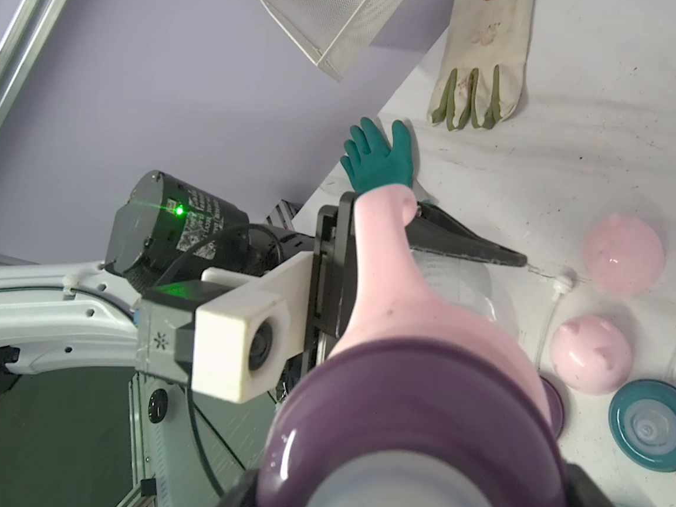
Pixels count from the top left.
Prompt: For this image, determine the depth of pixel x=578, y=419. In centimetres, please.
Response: Somewhere near 33.6 centimetres.

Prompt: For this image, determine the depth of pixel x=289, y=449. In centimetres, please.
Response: Somewhere near 8.0 centimetres.

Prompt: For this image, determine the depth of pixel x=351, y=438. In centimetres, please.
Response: Somewhere near 7.4 centimetres.

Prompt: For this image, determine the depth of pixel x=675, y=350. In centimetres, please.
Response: Somewhere near 29.5 centimetres.

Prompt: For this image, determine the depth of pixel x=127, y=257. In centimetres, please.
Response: Somewhere near 23.3 centimetres.

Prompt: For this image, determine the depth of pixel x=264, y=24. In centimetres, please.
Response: Somewhere near 57.4 centimetres.

